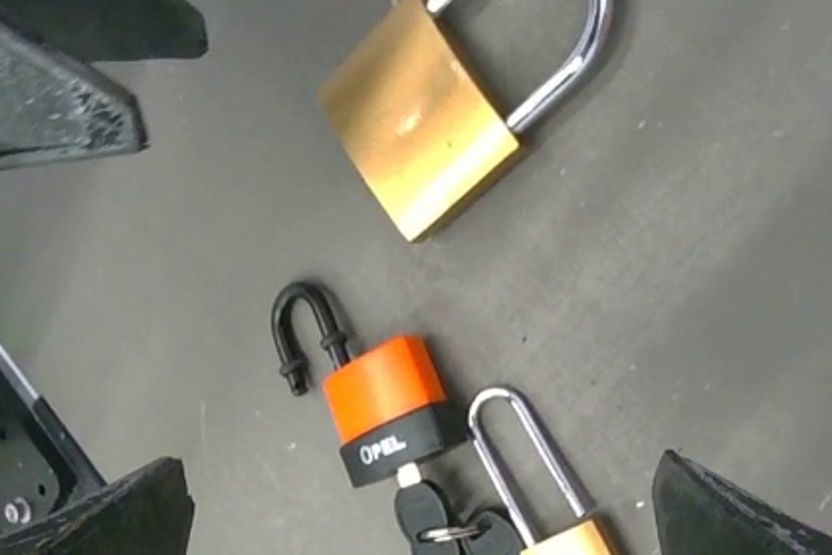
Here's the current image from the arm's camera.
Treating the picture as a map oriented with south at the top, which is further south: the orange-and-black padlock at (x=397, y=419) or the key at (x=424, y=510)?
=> the orange-and-black padlock
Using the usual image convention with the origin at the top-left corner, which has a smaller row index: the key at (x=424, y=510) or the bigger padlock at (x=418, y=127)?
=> the bigger padlock
